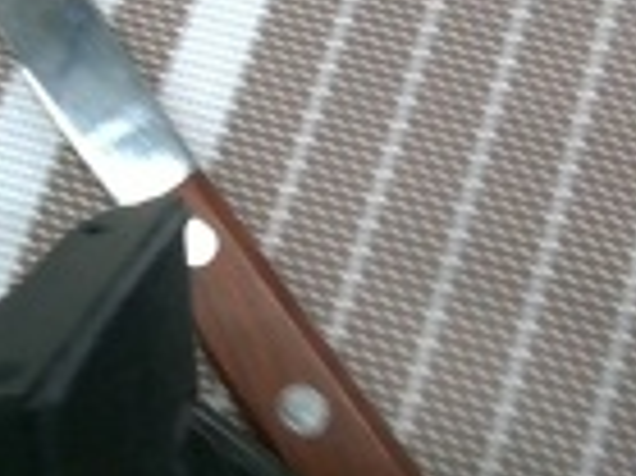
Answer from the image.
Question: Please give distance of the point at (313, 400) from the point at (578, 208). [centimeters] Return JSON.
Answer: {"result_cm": 4.7}

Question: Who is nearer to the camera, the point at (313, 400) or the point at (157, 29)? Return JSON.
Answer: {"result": "point at (313, 400)"}

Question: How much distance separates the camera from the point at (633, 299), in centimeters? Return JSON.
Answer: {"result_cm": 13.7}

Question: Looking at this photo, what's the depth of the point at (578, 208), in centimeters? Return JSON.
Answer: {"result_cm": 14.1}

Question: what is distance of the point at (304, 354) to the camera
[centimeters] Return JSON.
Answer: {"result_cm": 13.2}

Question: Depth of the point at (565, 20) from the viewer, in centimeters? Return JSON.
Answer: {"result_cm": 14.7}

